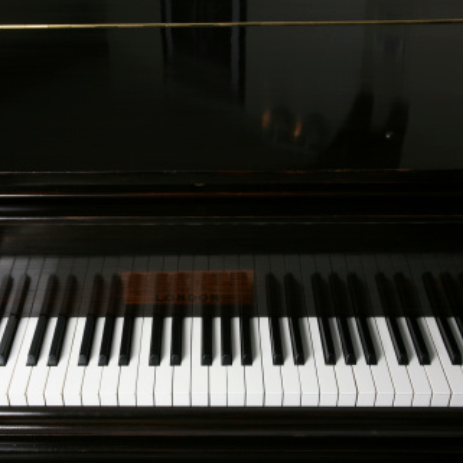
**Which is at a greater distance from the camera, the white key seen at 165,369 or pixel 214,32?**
pixel 214,32

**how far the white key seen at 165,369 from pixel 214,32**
61 cm

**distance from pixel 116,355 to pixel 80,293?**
10 cm

